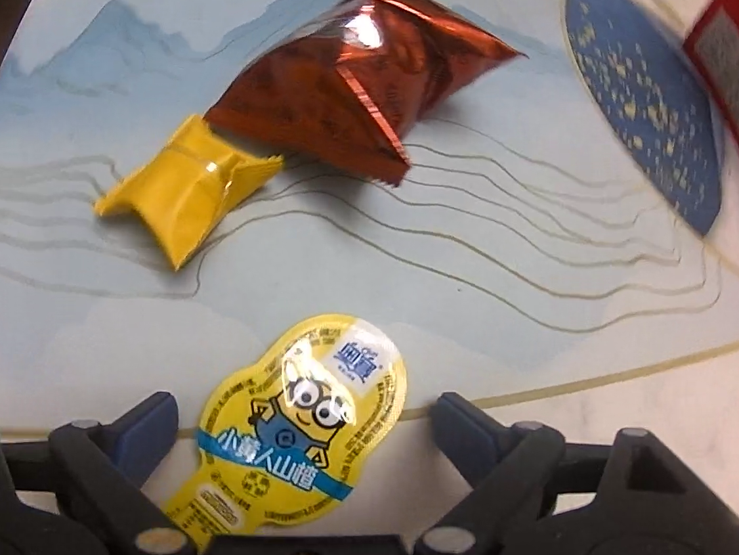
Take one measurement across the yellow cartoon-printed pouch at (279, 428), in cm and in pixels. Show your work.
Physical size: about 5.5 cm
Endpoints: (228, 377), (346, 495)
Size in pixels = sqrt((346 - 228)^2 + (495 - 377)^2) = 167 px
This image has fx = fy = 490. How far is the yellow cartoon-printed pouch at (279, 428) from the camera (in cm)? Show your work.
Distance = focal length * physical size / size in pixels = 490 * 5.5 / 167 = 16.1 cm
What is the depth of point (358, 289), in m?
0.171
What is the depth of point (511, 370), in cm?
16.1
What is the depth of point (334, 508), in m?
0.148
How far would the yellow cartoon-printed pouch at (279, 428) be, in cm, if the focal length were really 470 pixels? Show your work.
Distance = focal length * physical size / size in pixels = 470 * 5.5 / 167 = 15.5 cm
